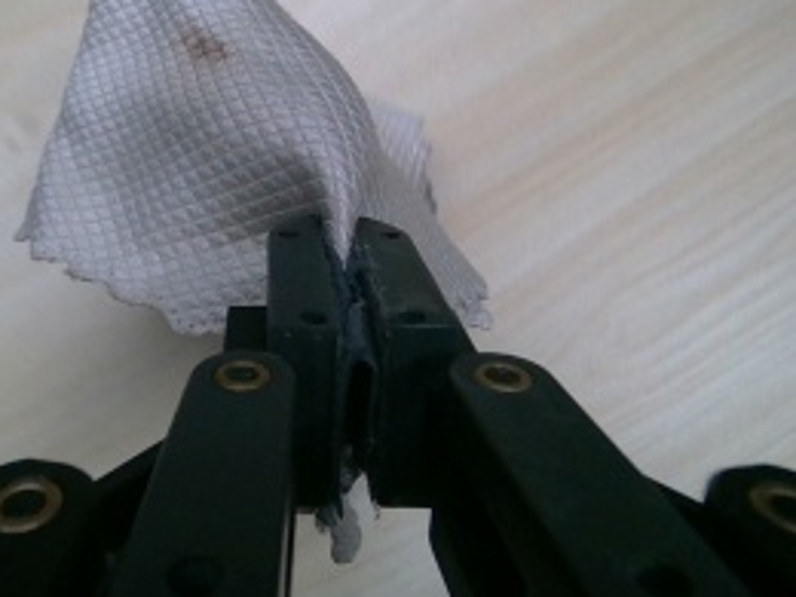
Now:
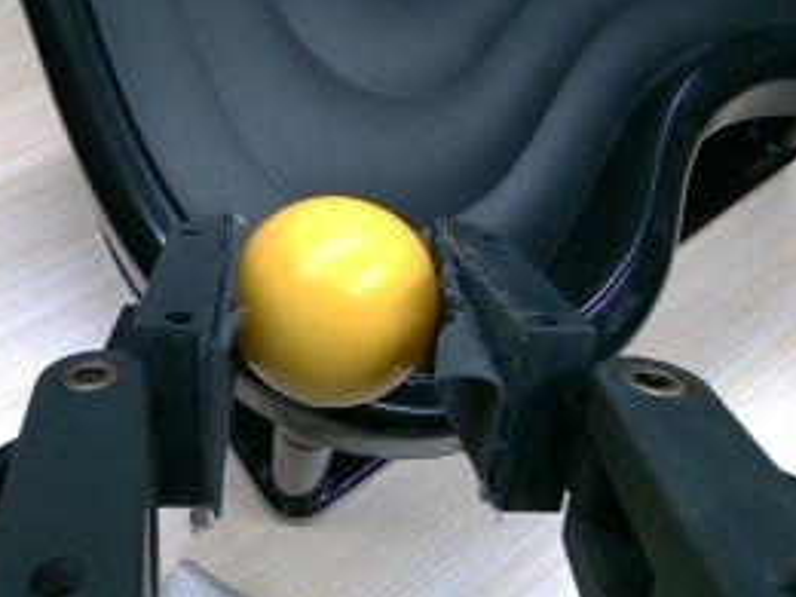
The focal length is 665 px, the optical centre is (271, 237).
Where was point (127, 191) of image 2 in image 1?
moved
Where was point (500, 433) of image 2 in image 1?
on the gripper
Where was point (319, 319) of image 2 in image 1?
out of view
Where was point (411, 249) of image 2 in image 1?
moved
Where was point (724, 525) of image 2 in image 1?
on the gripper
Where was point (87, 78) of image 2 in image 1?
out of view
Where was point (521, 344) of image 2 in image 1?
on the gripper
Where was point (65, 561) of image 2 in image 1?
on the gripper
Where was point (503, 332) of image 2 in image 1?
on the gripper
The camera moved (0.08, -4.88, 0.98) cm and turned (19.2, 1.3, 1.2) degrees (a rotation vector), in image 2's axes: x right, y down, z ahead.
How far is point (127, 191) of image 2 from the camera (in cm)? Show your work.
Match in image 1: it moved, so can't triangulate
Depth ≈ 11.5 cm
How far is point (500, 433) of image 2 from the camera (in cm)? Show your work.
Match in image 1: it moves with the camera, so can't triangulate
Depth ≈ 7.7 cm
